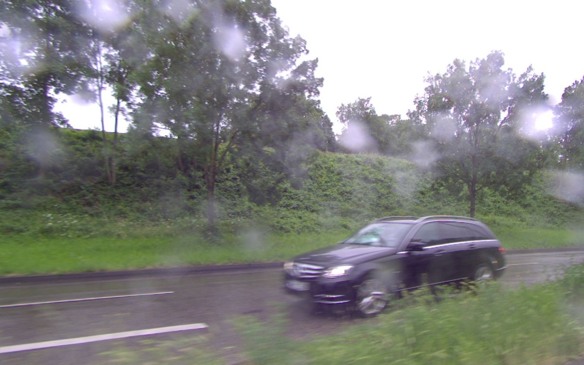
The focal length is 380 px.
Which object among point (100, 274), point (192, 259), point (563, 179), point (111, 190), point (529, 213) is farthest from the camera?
point (563, 179)

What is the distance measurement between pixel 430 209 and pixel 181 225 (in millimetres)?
18511

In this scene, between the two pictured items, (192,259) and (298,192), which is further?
(298,192)

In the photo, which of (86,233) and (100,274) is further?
(86,233)

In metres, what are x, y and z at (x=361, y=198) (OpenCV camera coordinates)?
(4.81, 1.09, 26.23)

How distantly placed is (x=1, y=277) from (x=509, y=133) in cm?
2293

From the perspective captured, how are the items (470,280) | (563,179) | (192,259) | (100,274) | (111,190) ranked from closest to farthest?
(470,280) < (100,274) < (192,259) < (111,190) < (563,179)

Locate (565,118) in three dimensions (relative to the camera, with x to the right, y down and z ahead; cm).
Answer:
(2538, -567, 3548)

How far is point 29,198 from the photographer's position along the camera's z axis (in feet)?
59.2

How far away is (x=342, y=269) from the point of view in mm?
5980

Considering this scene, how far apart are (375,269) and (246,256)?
696cm

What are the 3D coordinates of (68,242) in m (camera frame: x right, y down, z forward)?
(-7.81, 2.04, 13.53)

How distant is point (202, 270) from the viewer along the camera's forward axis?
11177 mm

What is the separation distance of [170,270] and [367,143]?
155 ft

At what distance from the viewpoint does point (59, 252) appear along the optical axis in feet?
39.1

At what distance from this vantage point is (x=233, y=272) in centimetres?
1173

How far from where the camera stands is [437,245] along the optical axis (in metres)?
6.19

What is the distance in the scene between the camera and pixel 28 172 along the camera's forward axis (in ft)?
64.7

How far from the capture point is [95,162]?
21.8 meters

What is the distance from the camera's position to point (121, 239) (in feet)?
48.8

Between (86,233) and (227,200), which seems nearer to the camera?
(86,233)

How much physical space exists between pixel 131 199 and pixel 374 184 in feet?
53.1

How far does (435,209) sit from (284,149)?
1785cm
